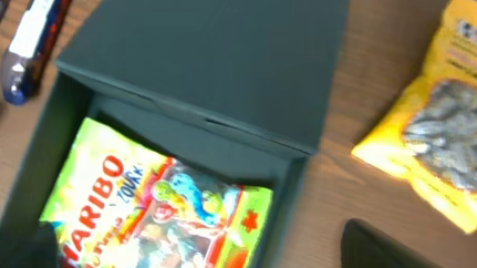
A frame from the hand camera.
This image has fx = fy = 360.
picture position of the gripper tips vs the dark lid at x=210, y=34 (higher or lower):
lower
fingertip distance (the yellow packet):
275 mm
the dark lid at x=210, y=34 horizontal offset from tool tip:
right by 12 mm
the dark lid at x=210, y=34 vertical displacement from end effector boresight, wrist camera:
up by 11 mm
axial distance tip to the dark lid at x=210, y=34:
220 mm
